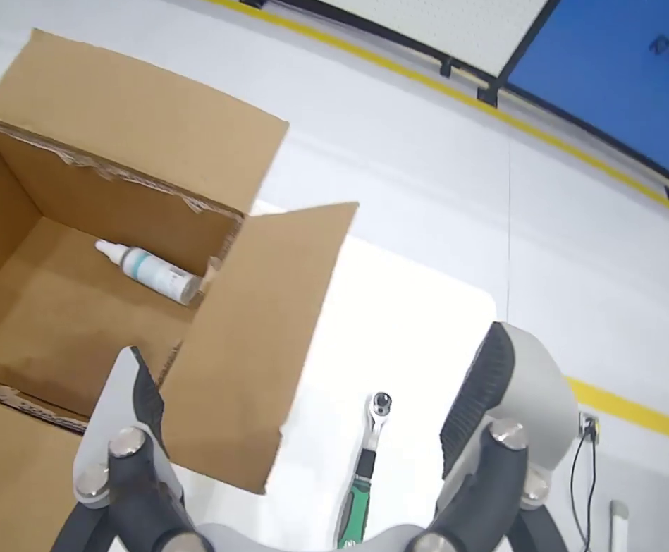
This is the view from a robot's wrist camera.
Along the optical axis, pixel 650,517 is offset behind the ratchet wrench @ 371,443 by 699 mm.
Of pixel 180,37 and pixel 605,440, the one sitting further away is pixel 180,37.
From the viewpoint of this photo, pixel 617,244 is 1879 mm away.
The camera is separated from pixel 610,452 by 1191 mm.
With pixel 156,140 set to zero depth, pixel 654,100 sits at 1640 mm.
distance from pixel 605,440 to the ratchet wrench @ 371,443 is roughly 1332 mm
